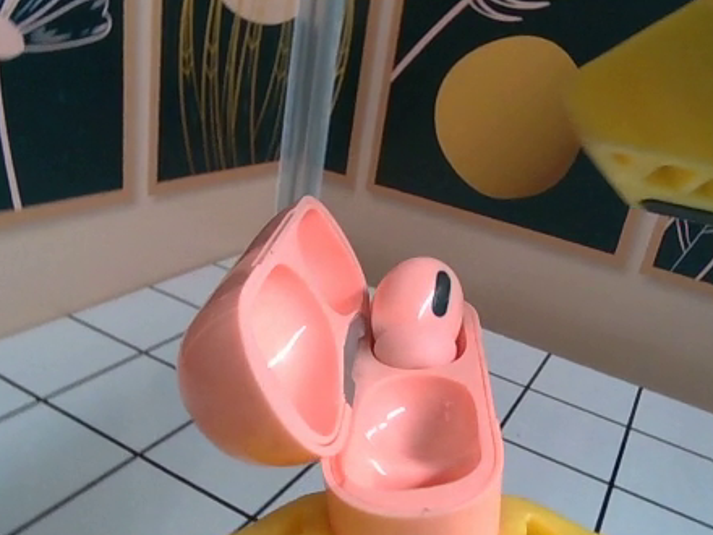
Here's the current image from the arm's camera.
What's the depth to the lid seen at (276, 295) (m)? Approximately 0.080 m.
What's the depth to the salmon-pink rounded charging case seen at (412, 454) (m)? Approximately 0.080 m.
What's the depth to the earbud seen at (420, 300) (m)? Approximately 0.097 m.
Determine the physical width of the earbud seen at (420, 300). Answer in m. Approximately 0.015 m.
